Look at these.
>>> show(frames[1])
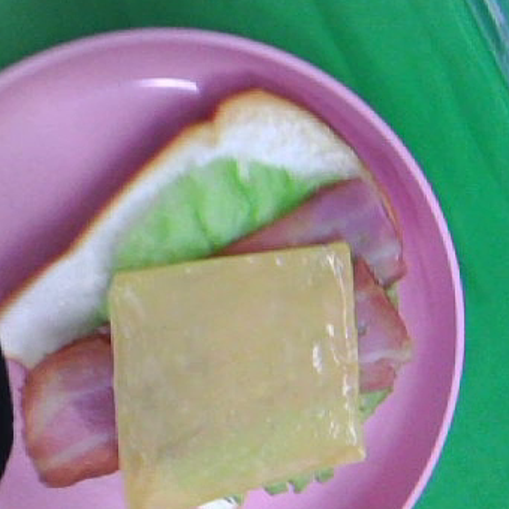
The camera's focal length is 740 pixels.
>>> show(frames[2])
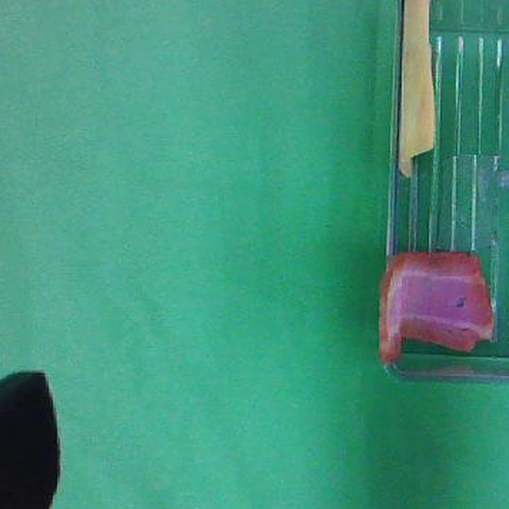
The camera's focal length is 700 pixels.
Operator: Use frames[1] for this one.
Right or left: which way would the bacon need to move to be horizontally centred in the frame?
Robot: Right
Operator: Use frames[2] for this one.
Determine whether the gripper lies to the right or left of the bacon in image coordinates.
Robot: Left
